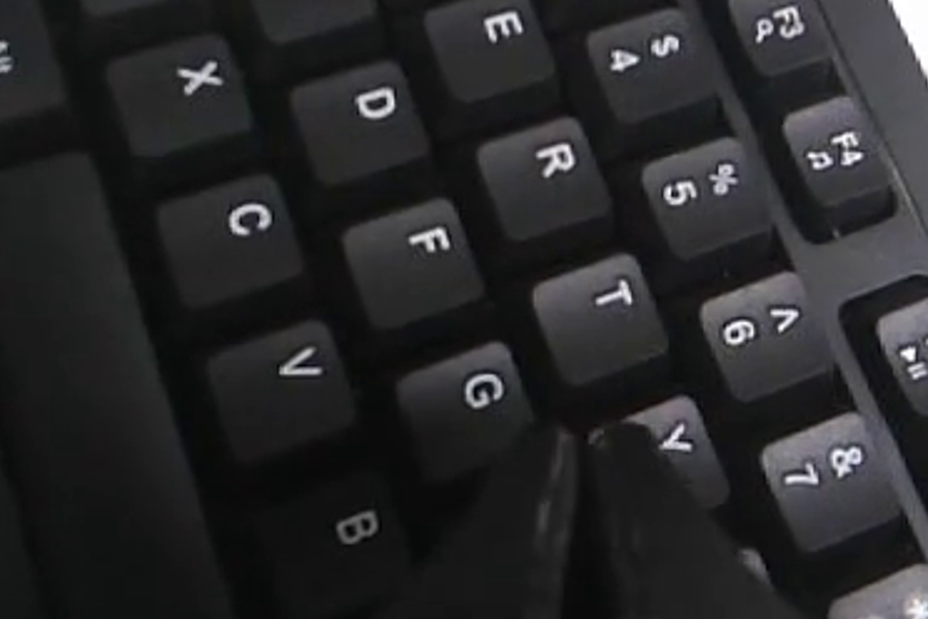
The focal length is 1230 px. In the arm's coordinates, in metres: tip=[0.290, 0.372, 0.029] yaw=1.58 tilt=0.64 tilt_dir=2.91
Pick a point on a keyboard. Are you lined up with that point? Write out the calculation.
Keyboard: at (305, 91)
Going straight down, the gripper lands at: (540, 576)
Gap right in the image ≈ -0.029 m
Gap up in the image ≈ 0.056 m
Image right, in the arm's axes = (cos(yaw), sin(yaw)) = (cos(1.58), sin(1.58)) = (-0.009, 1.000)
Image up, in the arm's axes = (-sin(yaw), cos(yaw)) = (-1.000, -0.009)
Move = gap right · image right + gap up · image up = -0.029 · (-0.009, 1.000) + 0.056 · (-1.000, -0.009) = (-0.056, -0.030) m
Target = tip + move = (0.290, 0.372) + (-0.056, -0.030) = (0.234, 0.342) m
Length of the move = √((-0.056)² + (-0.030)²) = 0.064 m
Lined up (within 0.02 m)? 0.064 ≥ 0.02, so no
